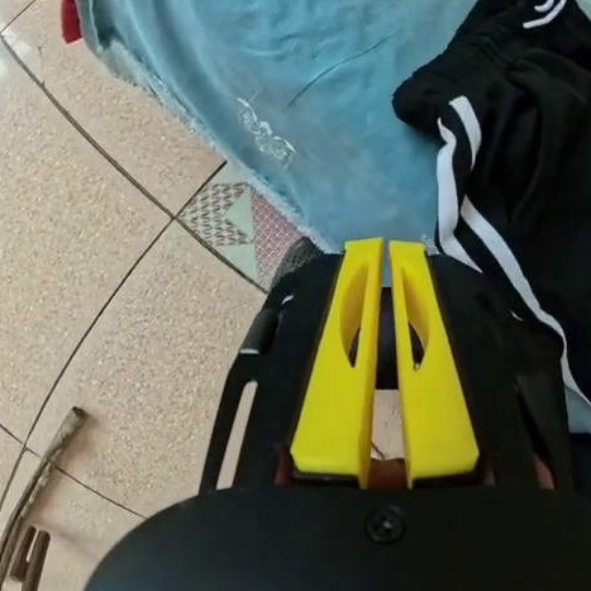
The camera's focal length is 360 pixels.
Is point [418, 63] nearer than 40 centimeters to the camera or not? Return a boolean. True
Is point [143, 46] nearer than 80 centimeters to the camera or not? Return a boolean. True
Is point [352, 113] nearer than 40 centimeters to the camera or not? Return a boolean. True
